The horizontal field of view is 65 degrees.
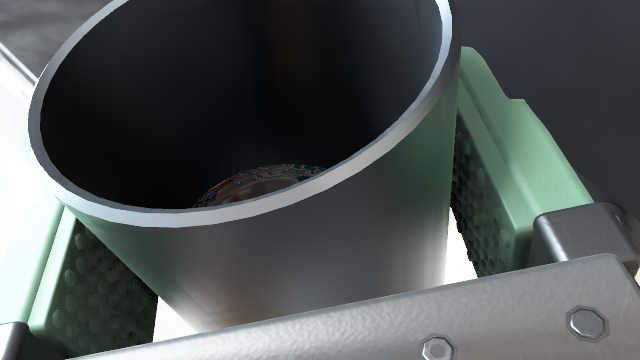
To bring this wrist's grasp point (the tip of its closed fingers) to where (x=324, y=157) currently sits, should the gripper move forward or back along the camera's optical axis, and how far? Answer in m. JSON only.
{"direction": "forward", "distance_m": 0.035}

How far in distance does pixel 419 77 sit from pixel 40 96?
0.253 feet

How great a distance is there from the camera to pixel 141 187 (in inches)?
4.91

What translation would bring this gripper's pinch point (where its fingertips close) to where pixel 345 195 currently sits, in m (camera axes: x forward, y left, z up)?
(-0.061, -0.013, -0.010)

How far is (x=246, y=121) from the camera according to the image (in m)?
0.15

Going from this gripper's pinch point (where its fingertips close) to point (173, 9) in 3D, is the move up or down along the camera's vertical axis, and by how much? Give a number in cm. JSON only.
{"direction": "up", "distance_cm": 3.2}

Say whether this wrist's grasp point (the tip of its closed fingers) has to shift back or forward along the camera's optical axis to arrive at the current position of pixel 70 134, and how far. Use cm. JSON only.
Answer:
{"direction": "back", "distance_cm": 3.1}

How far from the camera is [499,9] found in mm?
158

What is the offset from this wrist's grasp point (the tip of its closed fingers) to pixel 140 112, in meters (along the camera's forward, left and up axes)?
(-0.007, 0.034, 0.008)

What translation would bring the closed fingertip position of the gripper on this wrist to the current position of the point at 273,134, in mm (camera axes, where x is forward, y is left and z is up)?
(27, 5, 6)

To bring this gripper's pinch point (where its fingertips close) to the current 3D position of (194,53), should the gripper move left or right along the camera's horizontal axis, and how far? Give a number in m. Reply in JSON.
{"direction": "left", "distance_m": 0.023}

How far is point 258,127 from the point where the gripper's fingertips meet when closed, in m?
0.03

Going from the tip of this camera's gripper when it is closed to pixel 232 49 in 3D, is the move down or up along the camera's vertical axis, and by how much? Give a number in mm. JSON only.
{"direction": "up", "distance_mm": 26}

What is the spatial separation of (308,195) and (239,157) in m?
0.09

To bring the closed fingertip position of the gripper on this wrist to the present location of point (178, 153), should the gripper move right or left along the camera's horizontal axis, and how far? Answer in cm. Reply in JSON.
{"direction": "left", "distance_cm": 2.9}

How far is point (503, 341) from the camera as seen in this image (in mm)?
60

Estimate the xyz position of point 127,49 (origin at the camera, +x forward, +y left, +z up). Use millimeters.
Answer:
(117, 44, 30)

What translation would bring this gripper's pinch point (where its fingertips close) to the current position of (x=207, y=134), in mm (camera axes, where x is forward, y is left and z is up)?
(14, 23, 5)

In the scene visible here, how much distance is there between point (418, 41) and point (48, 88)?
74mm

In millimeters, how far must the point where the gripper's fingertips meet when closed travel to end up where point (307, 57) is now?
27
